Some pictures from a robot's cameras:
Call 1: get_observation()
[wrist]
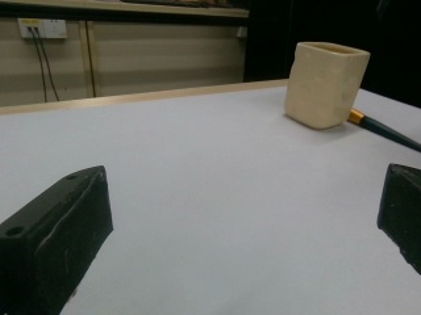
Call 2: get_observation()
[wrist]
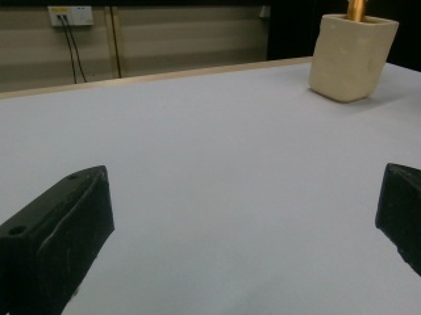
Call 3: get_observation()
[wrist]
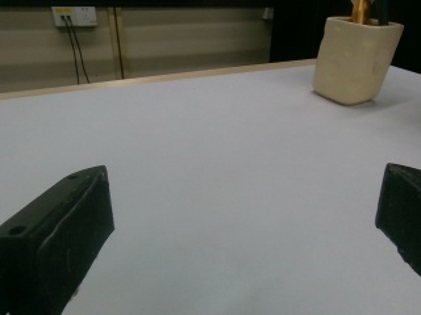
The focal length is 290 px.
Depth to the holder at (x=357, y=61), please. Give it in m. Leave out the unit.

0.37

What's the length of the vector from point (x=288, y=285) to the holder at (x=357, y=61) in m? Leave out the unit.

0.32

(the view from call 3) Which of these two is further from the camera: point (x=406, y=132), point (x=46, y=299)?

point (x=406, y=132)

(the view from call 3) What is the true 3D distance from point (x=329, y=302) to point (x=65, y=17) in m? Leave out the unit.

1.45

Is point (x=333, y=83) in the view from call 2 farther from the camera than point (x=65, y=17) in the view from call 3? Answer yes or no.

no

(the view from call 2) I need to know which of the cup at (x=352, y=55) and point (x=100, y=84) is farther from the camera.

point (x=100, y=84)

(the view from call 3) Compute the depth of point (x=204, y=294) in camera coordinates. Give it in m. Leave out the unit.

0.16

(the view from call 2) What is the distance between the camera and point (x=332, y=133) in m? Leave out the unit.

0.33

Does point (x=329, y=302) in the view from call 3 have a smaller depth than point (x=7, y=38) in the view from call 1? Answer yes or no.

yes

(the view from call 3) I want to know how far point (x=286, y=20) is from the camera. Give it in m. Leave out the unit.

1.32

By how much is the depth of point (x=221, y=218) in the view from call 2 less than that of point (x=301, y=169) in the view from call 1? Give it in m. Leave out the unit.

0.10

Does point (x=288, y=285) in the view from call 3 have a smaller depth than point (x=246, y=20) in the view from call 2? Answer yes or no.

yes

